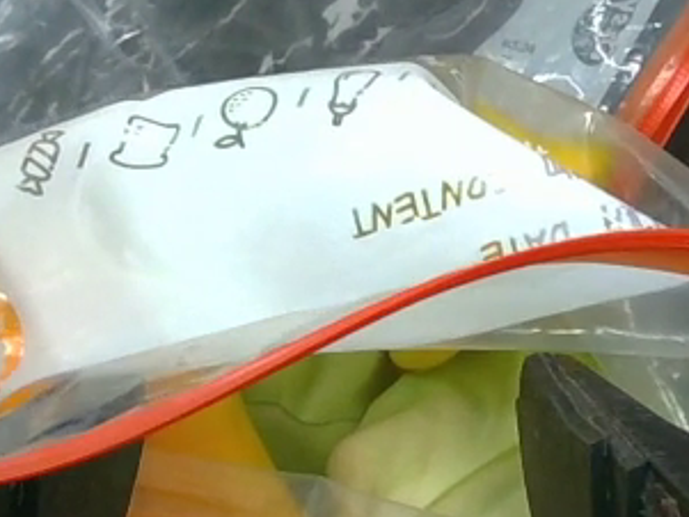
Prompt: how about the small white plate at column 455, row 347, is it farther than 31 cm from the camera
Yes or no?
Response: small white plate not visible

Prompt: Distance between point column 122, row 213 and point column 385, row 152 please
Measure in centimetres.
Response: approx. 4.3 cm

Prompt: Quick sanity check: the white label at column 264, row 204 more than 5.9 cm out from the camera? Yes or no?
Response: yes

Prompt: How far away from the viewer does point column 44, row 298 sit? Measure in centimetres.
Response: approx. 13.7 cm

